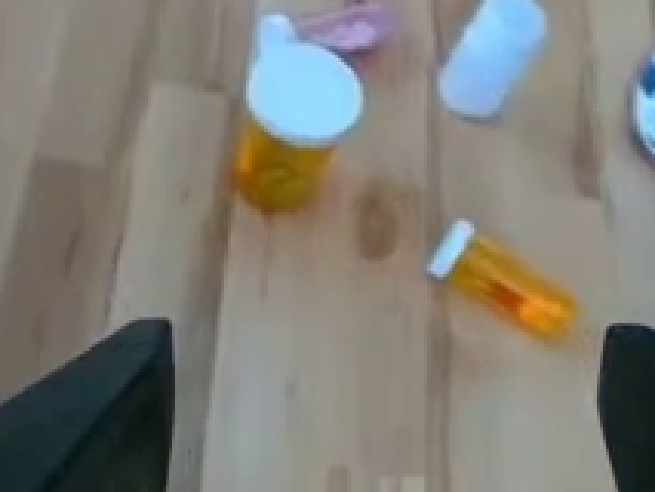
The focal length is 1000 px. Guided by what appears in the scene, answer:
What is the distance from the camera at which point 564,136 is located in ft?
1.650

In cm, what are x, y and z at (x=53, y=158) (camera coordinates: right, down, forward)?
(-11.9, -3.8, 42.9)

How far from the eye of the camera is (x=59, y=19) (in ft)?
1.517

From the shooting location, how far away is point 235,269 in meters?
0.426

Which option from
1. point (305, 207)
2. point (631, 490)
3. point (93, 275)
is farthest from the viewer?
point (305, 207)

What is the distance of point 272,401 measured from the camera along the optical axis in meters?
0.404

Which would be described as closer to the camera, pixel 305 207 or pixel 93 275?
pixel 93 275

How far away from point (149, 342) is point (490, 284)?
34.8 centimetres

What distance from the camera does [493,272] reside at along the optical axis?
0.433 m

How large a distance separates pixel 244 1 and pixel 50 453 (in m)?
0.443

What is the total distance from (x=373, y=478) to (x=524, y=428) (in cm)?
7.1

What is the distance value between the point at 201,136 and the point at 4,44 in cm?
9.9

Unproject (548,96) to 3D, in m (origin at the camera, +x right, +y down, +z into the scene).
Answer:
(0.114, -0.077, 0.513)

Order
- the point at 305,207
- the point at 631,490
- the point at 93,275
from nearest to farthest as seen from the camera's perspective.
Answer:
the point at 631,490 < the point at 93,275 < the point at 305,207

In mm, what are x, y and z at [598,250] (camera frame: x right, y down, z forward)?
(128, 2, 476)

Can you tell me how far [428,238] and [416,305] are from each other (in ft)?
0.116

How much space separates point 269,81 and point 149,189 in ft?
0.261

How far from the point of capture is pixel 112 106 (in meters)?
0.448

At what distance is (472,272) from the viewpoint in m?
0.435

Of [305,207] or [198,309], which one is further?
[305,207]

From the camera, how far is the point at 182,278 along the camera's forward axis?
16.46 inches

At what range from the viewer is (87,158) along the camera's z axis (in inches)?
17.03

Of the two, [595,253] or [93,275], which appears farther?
[595,253]
